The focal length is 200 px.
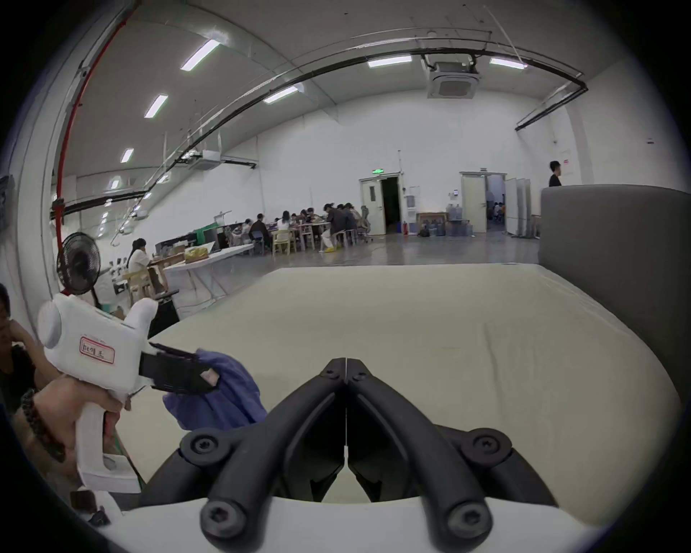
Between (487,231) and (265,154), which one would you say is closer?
(487,231)

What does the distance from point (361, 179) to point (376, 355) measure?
7.316m

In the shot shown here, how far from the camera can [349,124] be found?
20.400 ft

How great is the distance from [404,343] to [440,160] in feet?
23.878

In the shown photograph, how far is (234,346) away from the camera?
0.609 meters

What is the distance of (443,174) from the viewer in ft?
19.168

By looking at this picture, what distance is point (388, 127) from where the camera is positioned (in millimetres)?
5859

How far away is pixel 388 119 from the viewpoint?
5754mm

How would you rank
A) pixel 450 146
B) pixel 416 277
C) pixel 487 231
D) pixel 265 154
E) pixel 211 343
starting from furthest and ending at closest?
pixel 265 154 → pixel 487 231 → pixel 450 146 → pixel 416 277 → pixel 211 343

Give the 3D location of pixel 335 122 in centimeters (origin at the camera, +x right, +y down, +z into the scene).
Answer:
(-37.5, -584.3, 631.9)

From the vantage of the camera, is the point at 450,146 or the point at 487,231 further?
the point at 487,231

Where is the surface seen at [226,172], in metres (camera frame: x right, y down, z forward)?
(-5.866, -5.173, 8.229)

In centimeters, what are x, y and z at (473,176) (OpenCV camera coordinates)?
(432.0, -338.8, 551.3)

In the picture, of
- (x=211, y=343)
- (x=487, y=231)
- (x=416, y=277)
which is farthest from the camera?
(x=487, y=231)

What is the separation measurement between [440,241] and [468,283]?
15.965ft

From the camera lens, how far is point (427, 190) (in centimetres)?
621.6

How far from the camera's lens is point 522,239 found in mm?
4539

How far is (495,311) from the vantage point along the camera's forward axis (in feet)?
1.949

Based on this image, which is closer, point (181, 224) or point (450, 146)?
point (450, 146)

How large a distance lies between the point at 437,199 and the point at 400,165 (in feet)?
5.697

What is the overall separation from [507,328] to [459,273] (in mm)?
578

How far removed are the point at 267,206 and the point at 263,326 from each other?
8.768 m

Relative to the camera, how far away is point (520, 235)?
186.22 inches
